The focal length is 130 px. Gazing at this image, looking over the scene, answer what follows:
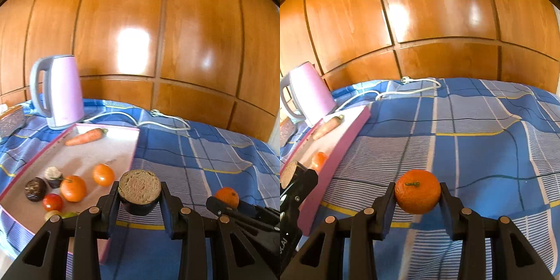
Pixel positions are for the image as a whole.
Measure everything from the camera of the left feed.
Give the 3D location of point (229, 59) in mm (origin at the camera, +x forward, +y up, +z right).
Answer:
(406, 371, 395)

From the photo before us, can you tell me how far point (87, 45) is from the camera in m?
0.441

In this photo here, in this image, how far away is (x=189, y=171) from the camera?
268 millimetres

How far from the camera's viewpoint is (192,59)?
443mm

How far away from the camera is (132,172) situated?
0.107 m

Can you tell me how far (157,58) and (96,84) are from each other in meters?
0.282

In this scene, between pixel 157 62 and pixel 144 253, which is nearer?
pixel 144 253

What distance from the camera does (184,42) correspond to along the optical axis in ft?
1.344

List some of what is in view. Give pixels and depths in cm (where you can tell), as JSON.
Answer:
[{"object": "glittery box", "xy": [8, 123]}, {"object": "pink tray", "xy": [133, 147]}, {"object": "carrot", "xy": [85, 138], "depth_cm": 30.3}, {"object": "tomato", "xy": [52, 202], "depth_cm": 13.4}, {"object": "pink kettle", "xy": [58, 92], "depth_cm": 32.5}]

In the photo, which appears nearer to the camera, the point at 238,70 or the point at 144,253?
the point at 144,253

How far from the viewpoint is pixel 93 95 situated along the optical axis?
0.554 meters

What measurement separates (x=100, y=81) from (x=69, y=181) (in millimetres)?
488

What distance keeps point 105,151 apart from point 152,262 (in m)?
0.238

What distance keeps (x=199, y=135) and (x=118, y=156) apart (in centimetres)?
29.4

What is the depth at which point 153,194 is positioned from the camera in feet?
0.303

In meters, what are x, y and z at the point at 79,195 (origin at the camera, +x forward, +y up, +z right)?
(0.157, -0.075, -0.083)

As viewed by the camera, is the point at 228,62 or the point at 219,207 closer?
the point at 219,207

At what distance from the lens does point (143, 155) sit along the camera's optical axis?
30.2 cm
